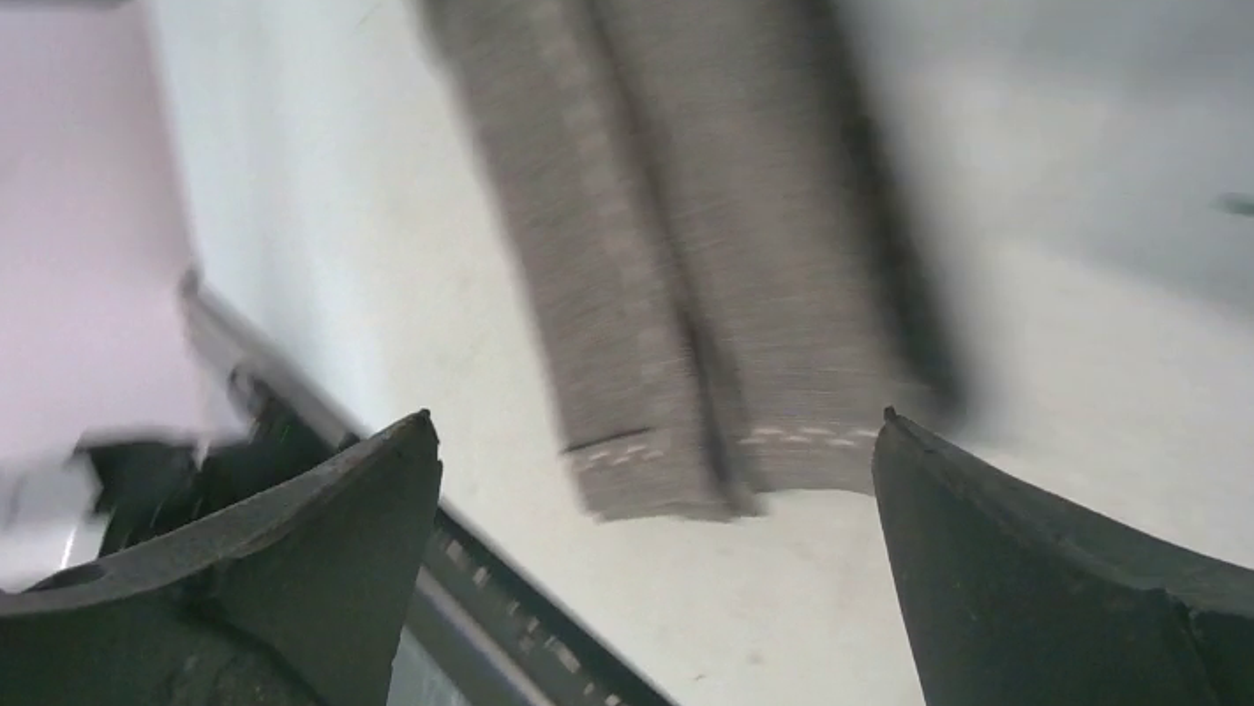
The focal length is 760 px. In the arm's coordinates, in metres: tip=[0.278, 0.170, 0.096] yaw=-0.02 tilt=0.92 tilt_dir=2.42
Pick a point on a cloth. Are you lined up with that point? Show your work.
Cloth: at (637, 36)
Going straight down, the gripper lands at: (879, 327)
Error right in the image: about -0.095 m
Error up in the image: about 0.076 m
Image right, in the arm's axes = (cos(yaw), sin(yaw)) = (cos(-0.02), sin(-0.02)) = (1.000, -0.020)
Image up, in the arm's axes = (-sin(yaw), cos(yaw)) = (0.020, 1.000)
Move = error right * image right + error up * image up = -0.095 * (1.000, -0.020) + 0.076 * (0.020, 1.000) = (-0.093, 0.078) m
New position = tip + move = (0.278, 0.170) + (-0.093, 0.078) = (0.185, 0.248) m
Length of the move = sqrt((-0.093)^2 + 0.078^2) = 0.121 m
Lined up (within 0.02 m)? 0.121 >= 0.02, so no
